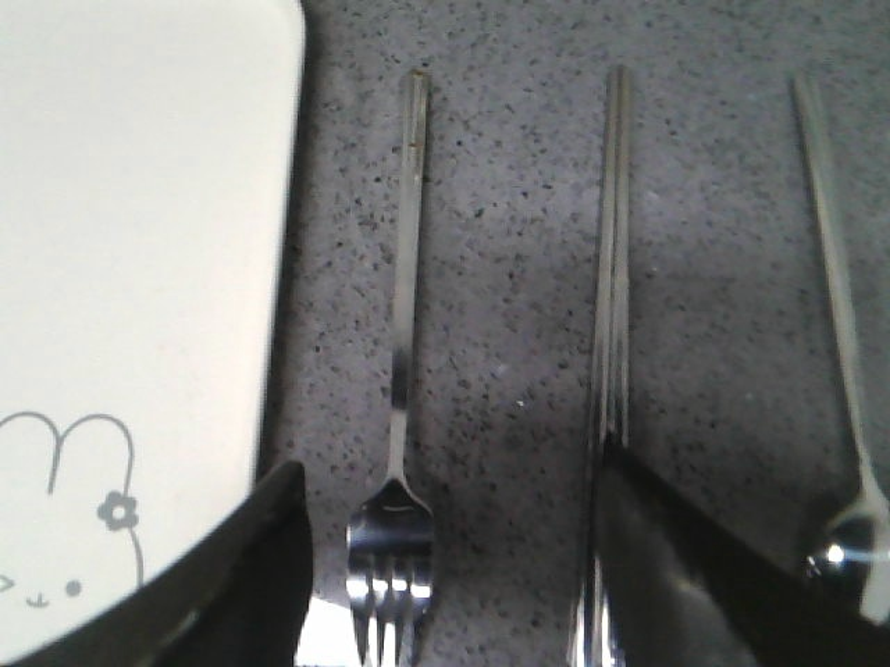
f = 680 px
<question>Does the gripper move away from the fork handle located at column 419, row 82 when it travels right?</question>
<answer>yes</answer>
<question>Left or right: which way does the spoon located at column 848, row 563 travel to reach the fork handle located at column 419, row 82 in this shot?</question>
<answer>left</answer>
<question>With respect to the picture, does the fork handle located at column 419, row 82 head down or up to reach the spoon located at column 848, row 563?</question>
<answer>down</answer>
<question>Would the fingertips move past the fork handle located at column 419, row 82 with the gripper advancing 0.1 m?</question>
<answer>no</answer>
